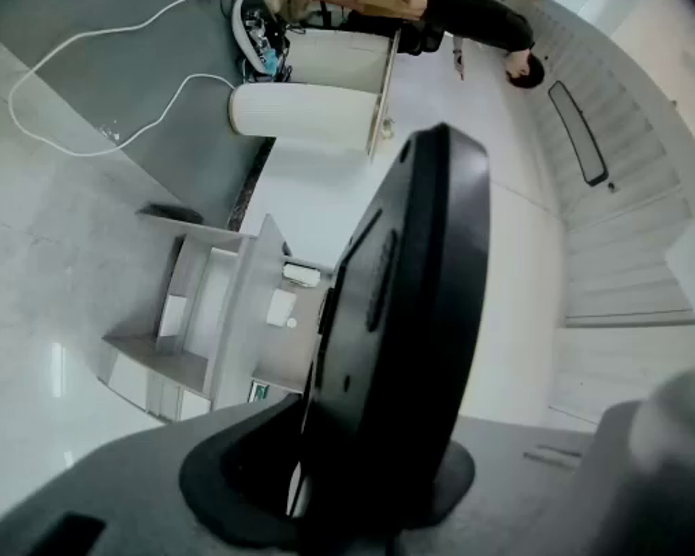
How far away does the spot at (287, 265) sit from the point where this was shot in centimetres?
102.0 cm

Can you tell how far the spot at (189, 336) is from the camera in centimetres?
92.5 cm

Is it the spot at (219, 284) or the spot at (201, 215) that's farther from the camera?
The spot at (219, 284)

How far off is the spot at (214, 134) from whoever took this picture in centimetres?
74.8 cm

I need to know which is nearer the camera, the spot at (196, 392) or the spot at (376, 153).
The spot at (196, 392)

